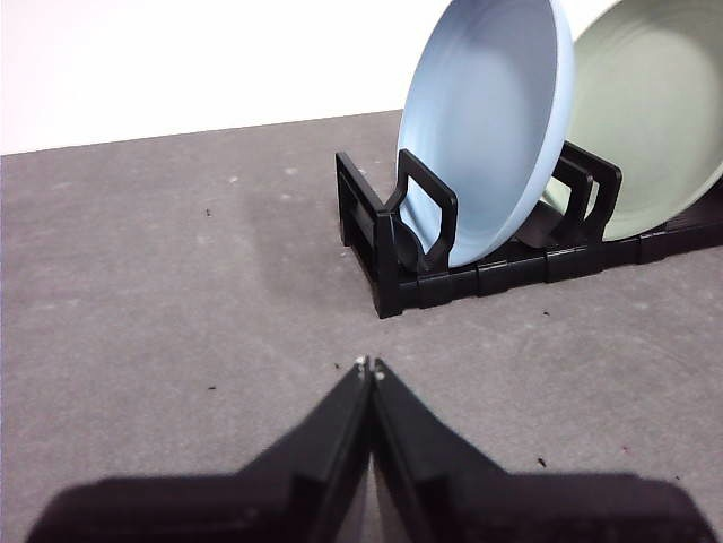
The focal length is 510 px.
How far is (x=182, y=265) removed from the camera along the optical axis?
0.412 m

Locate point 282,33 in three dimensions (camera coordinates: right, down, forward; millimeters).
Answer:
(-118, -322, 695)

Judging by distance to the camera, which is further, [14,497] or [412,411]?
[14,497]

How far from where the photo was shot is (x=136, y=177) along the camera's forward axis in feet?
1.898

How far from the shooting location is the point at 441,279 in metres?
0.349

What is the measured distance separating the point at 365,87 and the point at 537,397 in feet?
1.963

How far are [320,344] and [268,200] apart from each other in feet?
0.762

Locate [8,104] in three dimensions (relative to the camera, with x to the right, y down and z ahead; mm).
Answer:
(-454, -211, 644)

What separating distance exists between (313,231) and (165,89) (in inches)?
15.07

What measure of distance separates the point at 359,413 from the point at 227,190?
1.562ft

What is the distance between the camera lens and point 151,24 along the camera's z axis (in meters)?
0.647

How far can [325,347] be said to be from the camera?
32.2 centimetres

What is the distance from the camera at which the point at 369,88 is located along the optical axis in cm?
76.5

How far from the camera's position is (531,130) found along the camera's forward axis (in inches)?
12.41

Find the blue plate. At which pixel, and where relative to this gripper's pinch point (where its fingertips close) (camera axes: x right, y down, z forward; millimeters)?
(486, 126), offset (83, -131, 234)

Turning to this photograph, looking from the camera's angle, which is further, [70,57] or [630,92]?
[70,57]

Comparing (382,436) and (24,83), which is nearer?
(382,436)

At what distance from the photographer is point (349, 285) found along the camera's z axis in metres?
0.380
